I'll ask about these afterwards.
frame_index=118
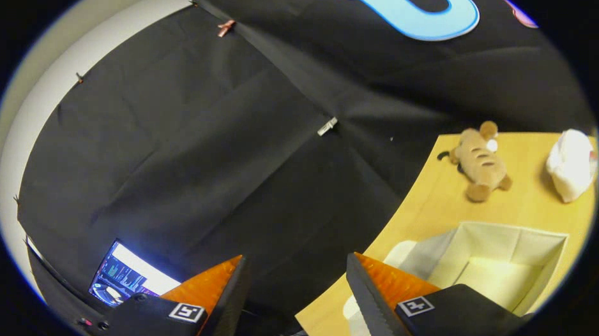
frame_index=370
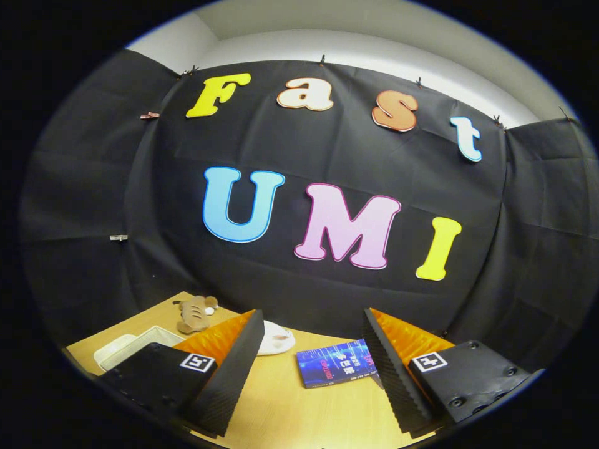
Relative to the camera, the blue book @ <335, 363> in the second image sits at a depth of 45.1 cm.
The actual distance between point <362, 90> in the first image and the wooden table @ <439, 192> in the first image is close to 54.7 cm.
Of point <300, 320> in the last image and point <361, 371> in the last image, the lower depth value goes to point <361, 371> in the last image.
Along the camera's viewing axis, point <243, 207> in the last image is 78.7 cm out.
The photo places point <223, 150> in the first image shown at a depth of 77.0 cm.
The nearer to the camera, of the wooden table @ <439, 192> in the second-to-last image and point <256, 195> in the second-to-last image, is the wooden table @ <439, 192> in the second-to-last image.
